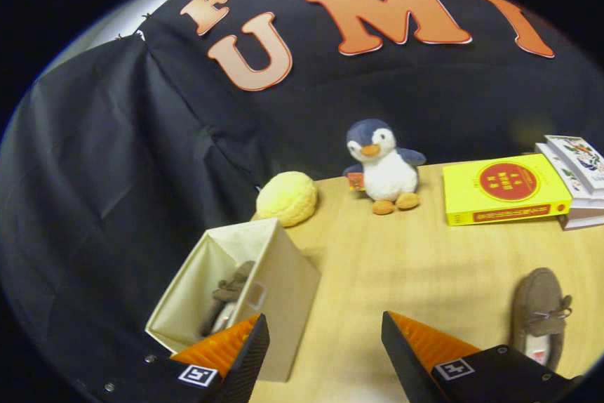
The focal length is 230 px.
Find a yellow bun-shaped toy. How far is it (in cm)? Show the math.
Position in the image: (286, 198)
Opposite edges: (261, 188), (315, 207)
Span in the image = √((315 − 261)² + (207 − 188)²) = 57 px
Physical span ≈ 14.6 cm
Distance from the camera = focal length × physical span ÷ span in the image = 230 × 14.6 ÷ 57 = 58.9 cm
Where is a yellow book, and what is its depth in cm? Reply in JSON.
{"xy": [511, 187], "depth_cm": 33.4}
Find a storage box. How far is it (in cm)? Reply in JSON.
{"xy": [283, 280], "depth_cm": 32.3}
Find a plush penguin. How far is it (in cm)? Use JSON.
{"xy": [389, 163], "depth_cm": 44.9}
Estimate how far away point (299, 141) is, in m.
0.78
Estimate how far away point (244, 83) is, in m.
0.62
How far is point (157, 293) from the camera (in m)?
0.66
